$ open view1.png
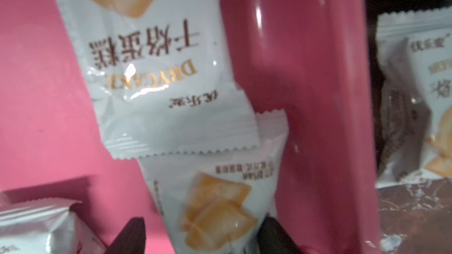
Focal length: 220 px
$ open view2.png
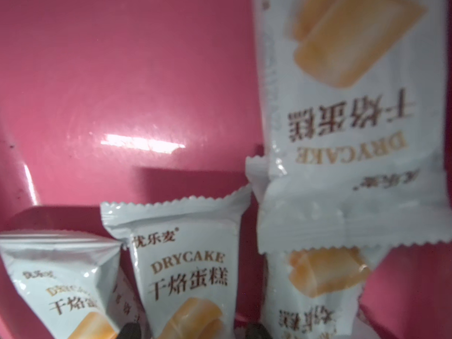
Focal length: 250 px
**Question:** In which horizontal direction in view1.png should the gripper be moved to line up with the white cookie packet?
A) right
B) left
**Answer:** A

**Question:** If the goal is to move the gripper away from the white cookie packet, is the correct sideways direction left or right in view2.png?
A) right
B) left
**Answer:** A

